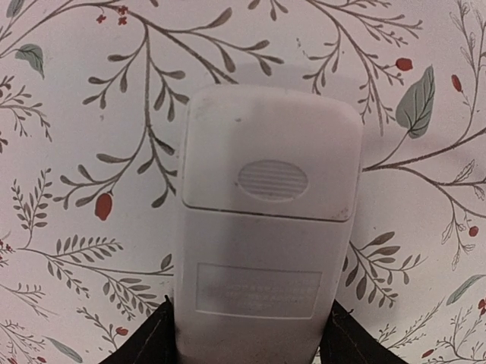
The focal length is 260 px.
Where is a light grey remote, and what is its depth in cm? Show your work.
Position in the image: (269, 228)
Opposite edges: (176, 222), (351, 232)
Apparent size = sqrt((351 - 176)**2 + (232 - 222)**2) = 175 px
Actual size ~ 5.2 cm
Distance = focal length * actual size / apparent size = 260 * 5.2 / 175 = 7.7 cm
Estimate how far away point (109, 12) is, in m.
0.078
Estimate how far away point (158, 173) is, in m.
0.087
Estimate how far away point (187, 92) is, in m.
0.083
